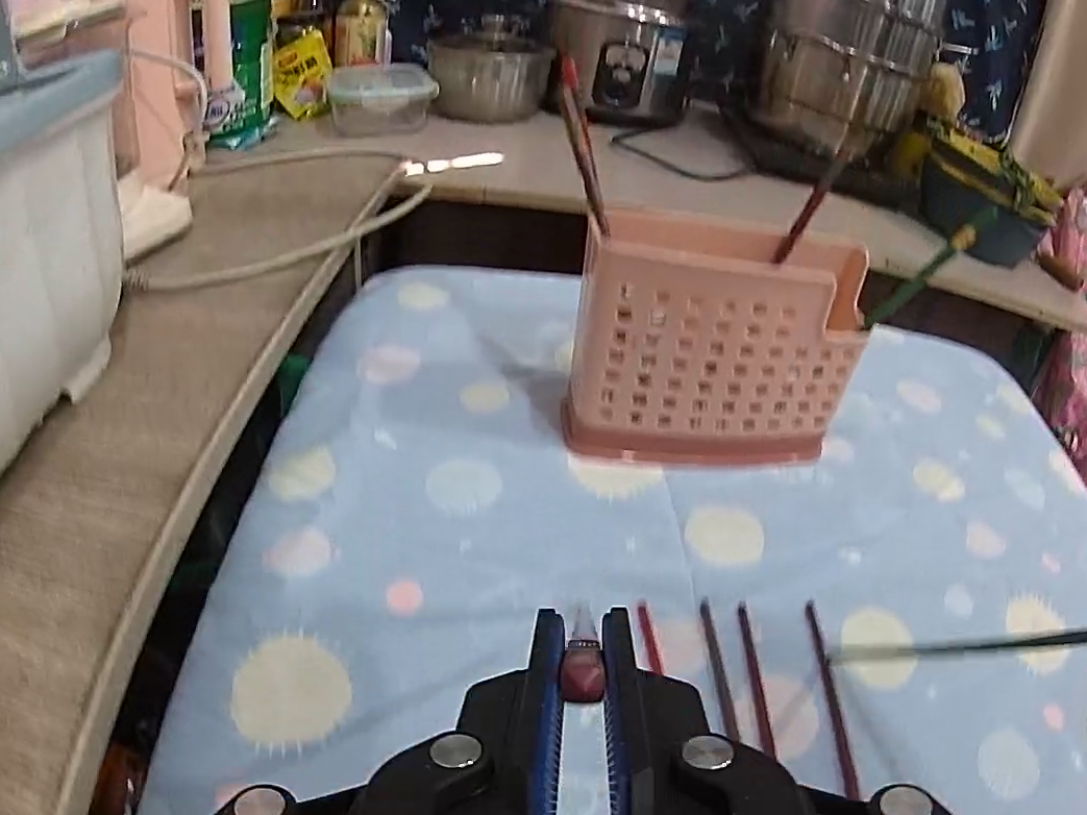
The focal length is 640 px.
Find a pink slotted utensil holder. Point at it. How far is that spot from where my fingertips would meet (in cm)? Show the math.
Where the fingertips would meet: at (581, 626), depth ≈ 13.1 cm
Pink slotted utensil holder: at (712, 347), depth ≈ 36.2 cm
Ahead = object depth − fingertip depth = 36.2 − 13.1 = 23.1 cm
Right of the fingertips ≈ 7.5 cm
Down from the fingertips ≈ -9.9 cm
Distance = √(ahead² + right² + down²) = √(23.1² + 7.5² + (-9.9)²) = 26.2 cm
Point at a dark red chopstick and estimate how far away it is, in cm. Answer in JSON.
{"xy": [582, 675], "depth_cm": 11.5}
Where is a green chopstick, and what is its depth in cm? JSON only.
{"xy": [998, 644], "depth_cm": 33.4}
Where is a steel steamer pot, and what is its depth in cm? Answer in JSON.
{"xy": [853, 45], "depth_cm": 68.3}
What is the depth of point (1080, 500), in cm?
45.3
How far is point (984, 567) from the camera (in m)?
0.381
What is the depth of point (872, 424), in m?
0.480
